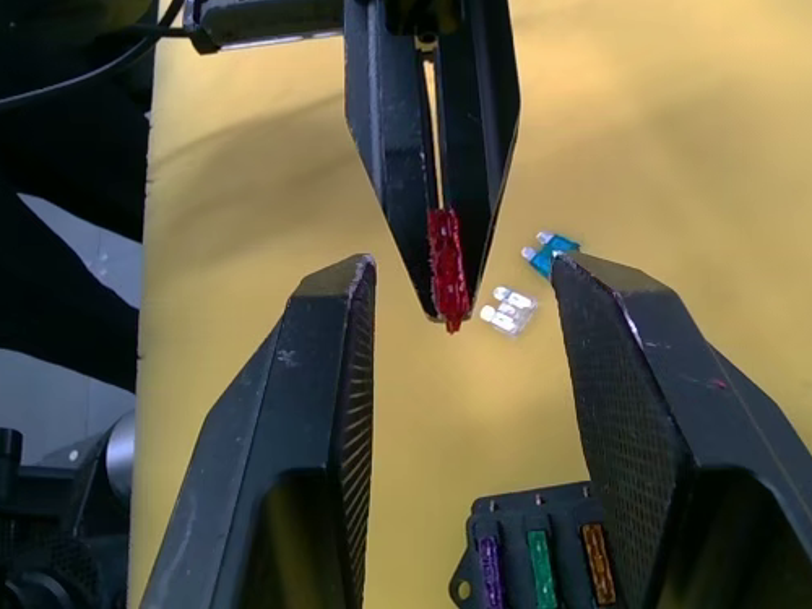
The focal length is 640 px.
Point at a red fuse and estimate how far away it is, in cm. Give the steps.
Location: (445, 244)
Opposite edges: (438, 210), (455, 329)
Apparent size = sqrt((455 - 438)^2 + (329 - 210)^2) = 120 px
Real size ≈ 2.0 cm
Depth = focal length * real size / apparent size = 640 * 2.0 / 120 = 10.7 cm
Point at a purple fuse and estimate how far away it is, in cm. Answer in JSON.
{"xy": [489, 544], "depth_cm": 17.7}
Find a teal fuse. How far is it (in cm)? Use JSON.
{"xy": [535, 538], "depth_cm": 17.4}
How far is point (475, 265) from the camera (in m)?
0.109
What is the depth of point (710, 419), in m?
0.062
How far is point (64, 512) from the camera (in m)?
0.361
